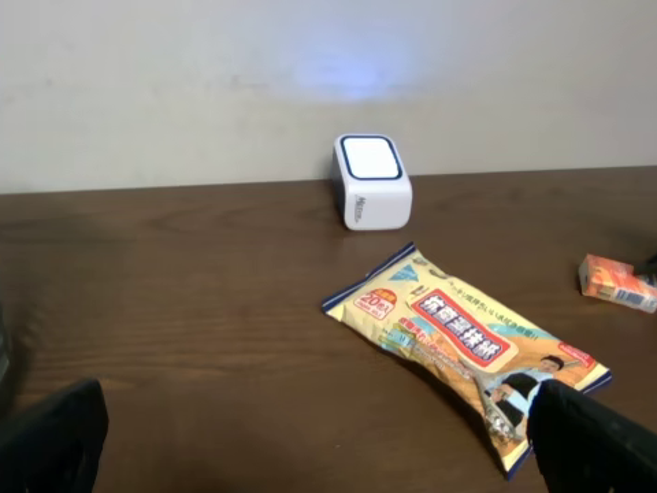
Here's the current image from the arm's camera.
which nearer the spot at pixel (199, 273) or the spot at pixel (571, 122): The spot at pixel (199, 273)
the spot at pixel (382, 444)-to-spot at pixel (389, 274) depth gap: 120 millimeters
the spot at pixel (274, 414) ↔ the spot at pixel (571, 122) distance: 685 millimeters
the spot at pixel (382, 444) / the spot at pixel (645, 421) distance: 228 millimeters
